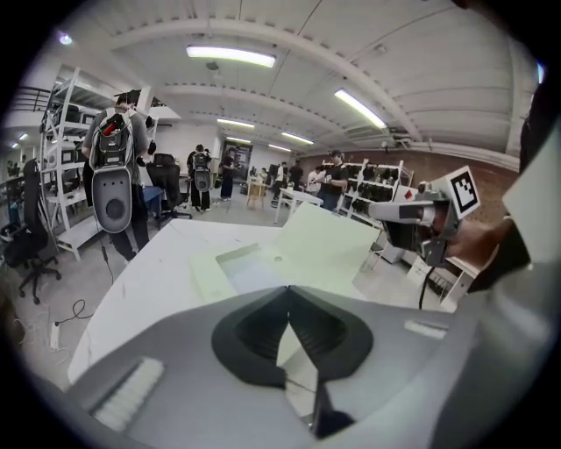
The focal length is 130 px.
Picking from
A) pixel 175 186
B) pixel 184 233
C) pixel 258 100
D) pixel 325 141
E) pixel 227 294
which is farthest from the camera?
pixel 325 141

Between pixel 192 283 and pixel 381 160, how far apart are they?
4.310 metres

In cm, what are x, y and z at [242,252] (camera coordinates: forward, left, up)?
(40.5, 12.8, -9.3)

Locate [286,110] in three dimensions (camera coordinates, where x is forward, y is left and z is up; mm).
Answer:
(2699, -84, 2809)

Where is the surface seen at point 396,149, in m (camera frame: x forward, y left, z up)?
(2.450, -2.855, 1.847)

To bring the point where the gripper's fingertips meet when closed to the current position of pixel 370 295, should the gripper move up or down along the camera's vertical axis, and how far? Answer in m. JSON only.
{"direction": "down", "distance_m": 0.837}

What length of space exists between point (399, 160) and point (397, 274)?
8.755ft

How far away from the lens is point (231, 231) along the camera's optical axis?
58.6 centimetres

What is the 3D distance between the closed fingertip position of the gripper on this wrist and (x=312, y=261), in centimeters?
32.2

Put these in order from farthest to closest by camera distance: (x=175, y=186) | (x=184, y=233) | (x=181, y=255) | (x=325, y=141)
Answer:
1. (x=325, y=141)
2. (x=175, y=186)
3. (x=184, y=233)
4. (x=181, y=255)

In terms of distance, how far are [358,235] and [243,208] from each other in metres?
3.318

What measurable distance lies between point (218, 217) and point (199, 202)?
675 millimetres

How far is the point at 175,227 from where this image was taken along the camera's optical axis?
48.7cm

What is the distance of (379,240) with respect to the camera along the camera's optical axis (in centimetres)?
241.2

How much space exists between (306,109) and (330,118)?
0.707 meters

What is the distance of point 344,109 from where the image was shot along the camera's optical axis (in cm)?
222.0

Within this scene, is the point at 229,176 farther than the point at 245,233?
Yes

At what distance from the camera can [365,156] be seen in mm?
3352

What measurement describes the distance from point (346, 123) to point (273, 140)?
3.104 meters

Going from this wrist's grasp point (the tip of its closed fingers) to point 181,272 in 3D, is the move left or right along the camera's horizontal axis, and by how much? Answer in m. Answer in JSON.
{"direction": "left", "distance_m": 0.283}

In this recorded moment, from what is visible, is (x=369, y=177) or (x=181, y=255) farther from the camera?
(x=369, y=177)

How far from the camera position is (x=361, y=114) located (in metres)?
2.178

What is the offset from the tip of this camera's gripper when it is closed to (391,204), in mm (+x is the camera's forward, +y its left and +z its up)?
(59, -158, 81)

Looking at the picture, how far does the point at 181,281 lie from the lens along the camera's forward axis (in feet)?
0.893

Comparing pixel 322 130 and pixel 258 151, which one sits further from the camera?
pixel 258 151

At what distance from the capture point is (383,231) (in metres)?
2.367

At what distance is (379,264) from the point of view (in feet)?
6.896
